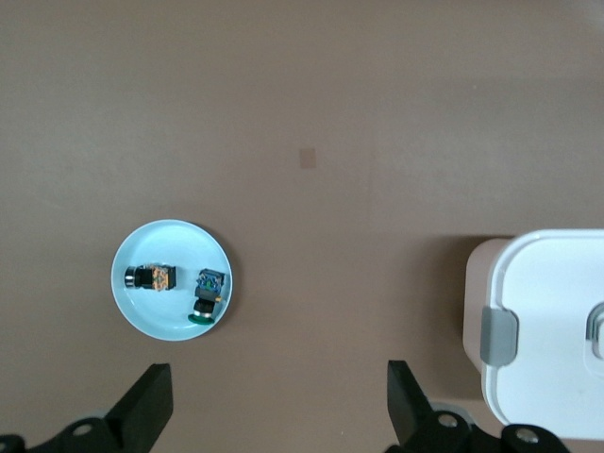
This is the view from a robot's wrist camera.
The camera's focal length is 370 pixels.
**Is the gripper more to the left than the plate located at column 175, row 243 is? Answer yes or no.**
no

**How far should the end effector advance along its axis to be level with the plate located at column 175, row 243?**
39.8 centimetres

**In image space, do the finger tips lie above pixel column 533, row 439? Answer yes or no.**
yes

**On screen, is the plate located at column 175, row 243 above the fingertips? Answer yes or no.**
yes

